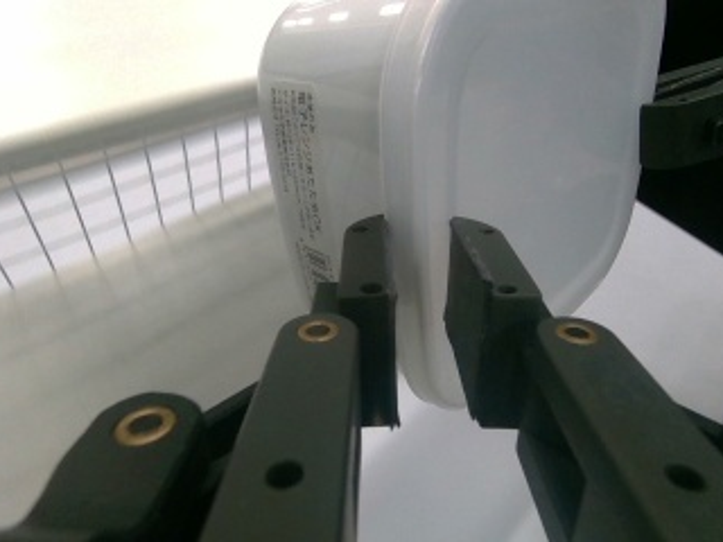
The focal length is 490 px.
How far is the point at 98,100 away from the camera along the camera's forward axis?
1.160ft

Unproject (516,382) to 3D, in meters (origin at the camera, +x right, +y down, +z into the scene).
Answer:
(0.027, 0.020, 0.085)

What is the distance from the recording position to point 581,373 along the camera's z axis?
0.06m

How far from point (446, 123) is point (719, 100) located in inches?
4.32

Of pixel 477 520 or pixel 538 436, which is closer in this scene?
pixel 538 436

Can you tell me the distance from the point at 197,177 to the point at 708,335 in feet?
1.50

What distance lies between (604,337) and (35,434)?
28.7cm

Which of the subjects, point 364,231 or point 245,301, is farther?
point 245,301

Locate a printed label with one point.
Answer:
[297,170]

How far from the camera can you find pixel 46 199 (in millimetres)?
397

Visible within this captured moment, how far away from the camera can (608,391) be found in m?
0.06

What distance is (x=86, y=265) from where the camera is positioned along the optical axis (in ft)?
1.10

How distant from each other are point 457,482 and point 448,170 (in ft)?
0.74

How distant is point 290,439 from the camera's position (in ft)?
0.18

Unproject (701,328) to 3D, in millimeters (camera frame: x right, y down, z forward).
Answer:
(285, 48, 394)

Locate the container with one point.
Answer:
[473,145]

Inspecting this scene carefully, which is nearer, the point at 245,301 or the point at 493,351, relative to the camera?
the point at 493,351

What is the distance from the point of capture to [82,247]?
36.8cm

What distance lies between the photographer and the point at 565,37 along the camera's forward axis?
0.14m
